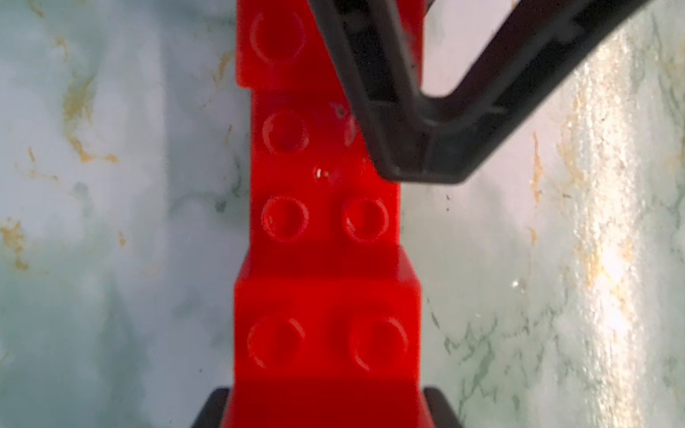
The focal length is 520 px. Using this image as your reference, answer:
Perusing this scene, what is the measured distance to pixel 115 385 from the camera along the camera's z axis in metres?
0.147

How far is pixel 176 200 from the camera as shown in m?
0.142

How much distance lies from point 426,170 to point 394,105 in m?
0.014

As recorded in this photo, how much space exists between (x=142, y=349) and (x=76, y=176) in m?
0.048

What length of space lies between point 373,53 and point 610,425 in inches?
5.47

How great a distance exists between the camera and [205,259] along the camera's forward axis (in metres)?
0.145

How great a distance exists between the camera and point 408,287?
0.283 ft

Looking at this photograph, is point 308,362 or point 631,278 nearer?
point 308,362

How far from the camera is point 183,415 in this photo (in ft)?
0.492

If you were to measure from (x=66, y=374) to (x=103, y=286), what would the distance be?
0.079ft

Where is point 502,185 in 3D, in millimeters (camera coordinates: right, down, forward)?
(45, -9, 150)

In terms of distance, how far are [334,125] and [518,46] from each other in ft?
0.109

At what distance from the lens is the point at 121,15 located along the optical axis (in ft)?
0.441

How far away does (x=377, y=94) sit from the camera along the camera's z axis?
7.2 centimetres

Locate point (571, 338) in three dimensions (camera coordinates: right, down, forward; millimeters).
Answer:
(64, 31, 157)

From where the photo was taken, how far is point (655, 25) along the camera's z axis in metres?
0.149

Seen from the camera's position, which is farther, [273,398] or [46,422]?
[46,422]

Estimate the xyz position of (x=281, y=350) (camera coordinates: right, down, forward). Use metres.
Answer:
(-0.010, 0.019, 0.085)

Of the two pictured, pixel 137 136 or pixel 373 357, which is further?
pixel 137 136

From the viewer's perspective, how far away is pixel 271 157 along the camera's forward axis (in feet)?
0.291
